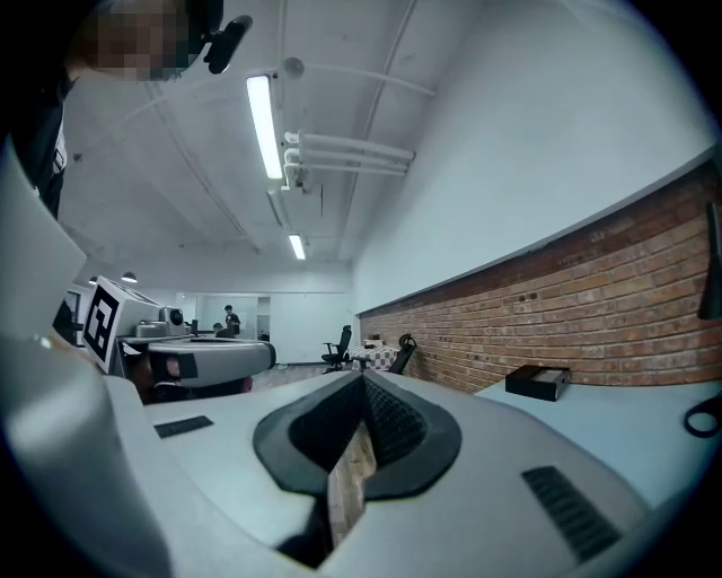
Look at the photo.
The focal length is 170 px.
Is the point at (362,181) farther from the camera than the point at (404,342), or is it the other way around?
[a] the point at (404,342)
[b] the point at (362,181)
=> [b] the point at (362,181)
distance from camera to the point at (468,305)?
[a] 1.92 m
[b] 1.13 m
[c] 3.26 m
=> [b] 1.13 m
how far away is the point at (276,297) from the camera in this shot
[a] 2.71 m
[b] 7.90 m
[c] 4.63 m
[d] 13.50 m
=> [c] 4.63 m
How far does the camera sit from the point at (428,279)?
[a] 0.81 m
[b] 1.43 m
=> [b] 1.43 m
